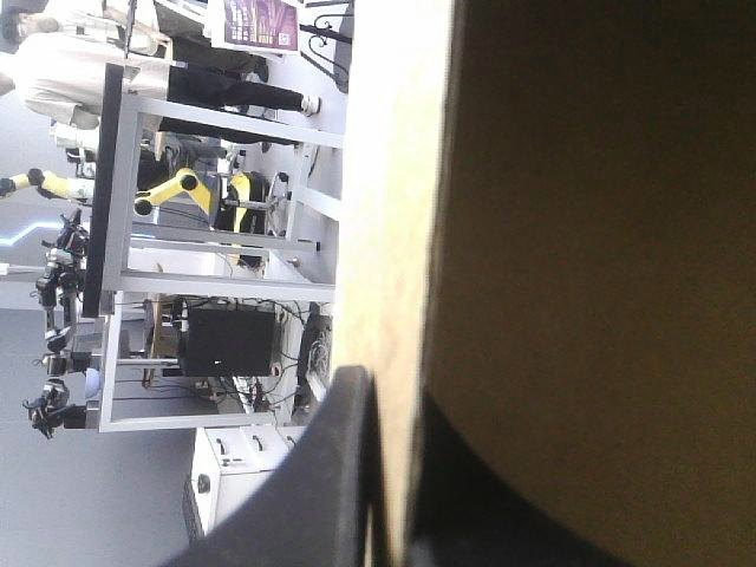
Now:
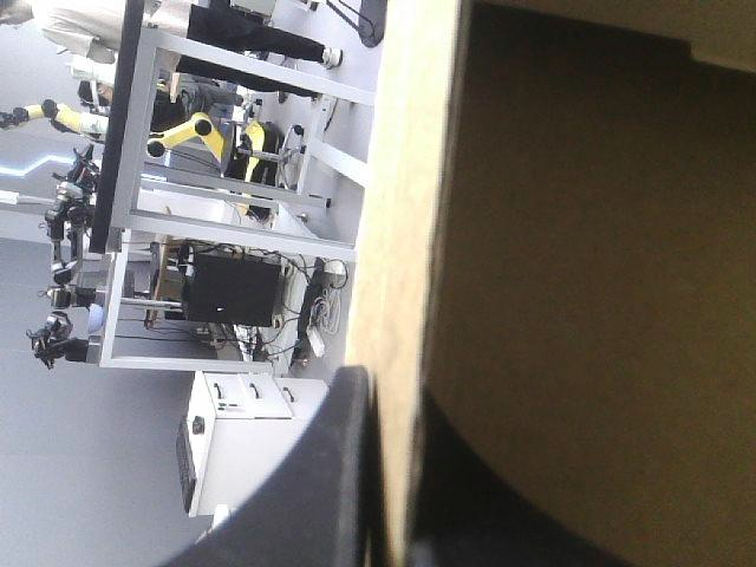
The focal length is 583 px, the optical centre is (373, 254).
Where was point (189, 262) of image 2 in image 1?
[183, 318]
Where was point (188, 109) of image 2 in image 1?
[173, 164]
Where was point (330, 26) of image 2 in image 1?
[306, 76]
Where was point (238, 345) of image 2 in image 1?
[238, 397]
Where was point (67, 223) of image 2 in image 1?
[59, 289]
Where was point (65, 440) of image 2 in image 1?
[68, 511]
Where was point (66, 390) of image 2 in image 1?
[66, 459]
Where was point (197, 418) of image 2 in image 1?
[202, 477]
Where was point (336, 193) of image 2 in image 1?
[324, 236]
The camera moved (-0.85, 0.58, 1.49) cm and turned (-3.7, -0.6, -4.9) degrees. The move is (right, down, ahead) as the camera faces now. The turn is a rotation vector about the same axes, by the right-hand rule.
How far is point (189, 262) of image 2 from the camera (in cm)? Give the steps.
Match in image 1: (183, 318)
Lens distortion: small
Without the rotation = (183, 318) rotated by (3.7, 0.6, 4.9) degrees = (187, 264)
Parallax in x = 187 − 189 = -2 px, too small to triangulate
Depth by eye ≈ 291.4 cm
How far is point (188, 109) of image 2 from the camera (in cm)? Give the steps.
Match in image 1: (173, 164)
Lens distortion: small
Without the rotation = (173, 164) rotated by (3.7, 0.6, 4.9) degrees = (187, 109)
Parallax in x = 187 − 188 = -1 px, too small to triangulate
Depth by eye ≈ 357.7 cm
